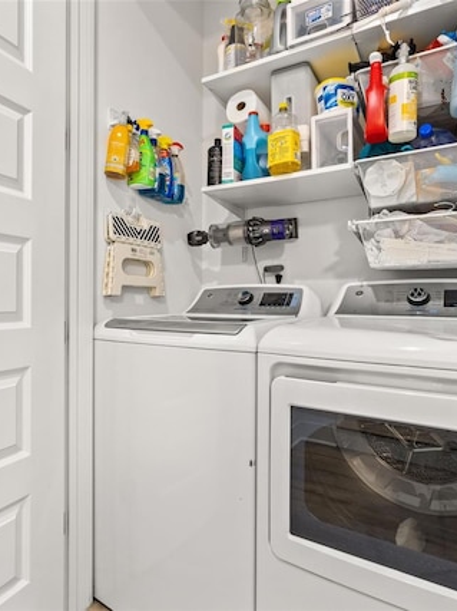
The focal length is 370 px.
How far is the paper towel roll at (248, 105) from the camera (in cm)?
168.2
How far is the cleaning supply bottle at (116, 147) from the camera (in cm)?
140.7
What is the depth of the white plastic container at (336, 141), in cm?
140.0
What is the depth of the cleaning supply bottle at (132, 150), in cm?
147.8
